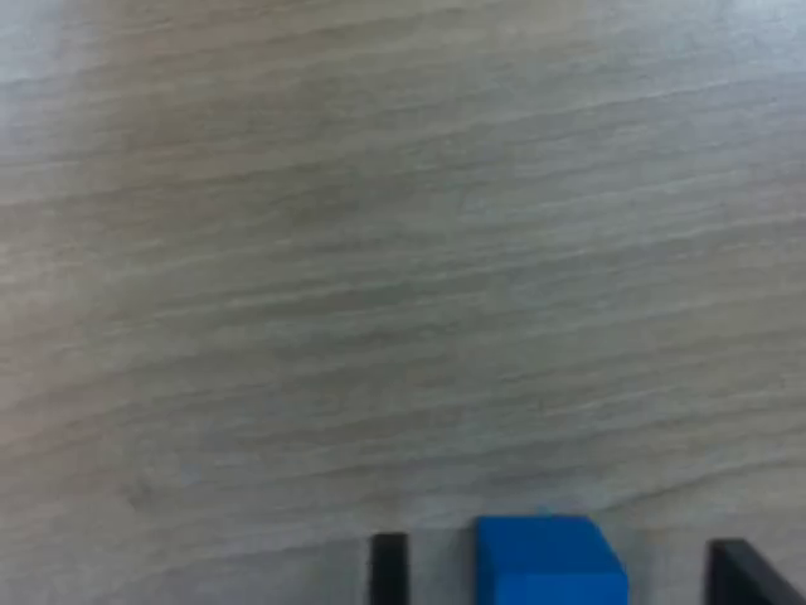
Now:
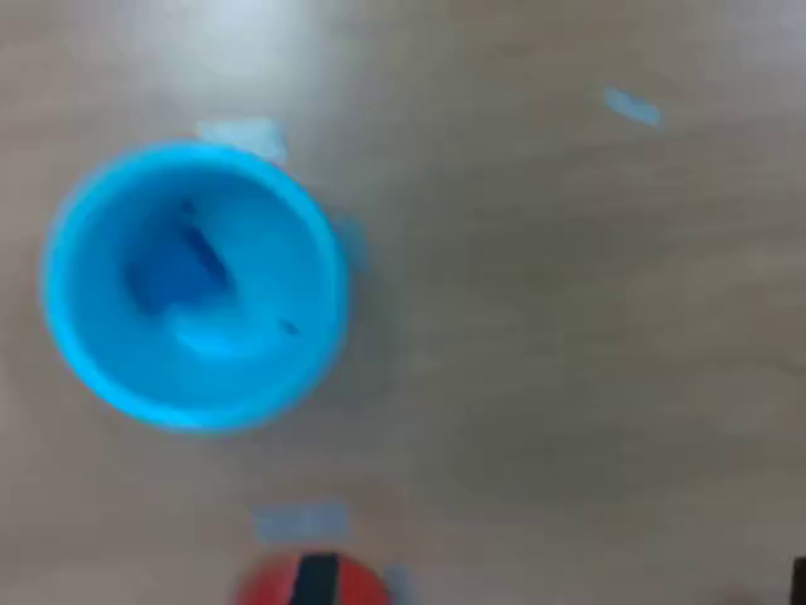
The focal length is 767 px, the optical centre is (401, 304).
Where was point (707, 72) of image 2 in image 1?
out of view
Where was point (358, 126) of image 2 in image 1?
out of view
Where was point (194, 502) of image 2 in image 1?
out of view
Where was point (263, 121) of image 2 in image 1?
out of view
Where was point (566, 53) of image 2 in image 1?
out of view
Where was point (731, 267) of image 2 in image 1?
out of view
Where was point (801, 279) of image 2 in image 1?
[134, 315]
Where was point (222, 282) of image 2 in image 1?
out of view
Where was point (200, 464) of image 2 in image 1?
out of view
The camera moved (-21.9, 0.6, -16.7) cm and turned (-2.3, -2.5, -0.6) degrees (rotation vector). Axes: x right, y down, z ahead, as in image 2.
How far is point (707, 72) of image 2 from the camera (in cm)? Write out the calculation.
Same point in image 1: out of view, so can't triangulate
Depth ≈ 31.4 cm
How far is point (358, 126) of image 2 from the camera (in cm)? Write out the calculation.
Same point in image 1: out of view, so can't triangulate
Depth ≈ 32.0 cm
